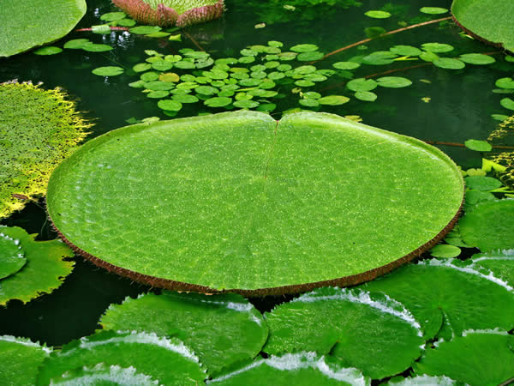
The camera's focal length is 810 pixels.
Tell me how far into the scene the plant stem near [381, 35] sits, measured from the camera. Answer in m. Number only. 3.966
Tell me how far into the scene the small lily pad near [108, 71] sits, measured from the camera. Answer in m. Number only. 3.598
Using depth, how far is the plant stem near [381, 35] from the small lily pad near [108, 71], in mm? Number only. 1346
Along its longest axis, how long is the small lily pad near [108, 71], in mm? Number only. 145
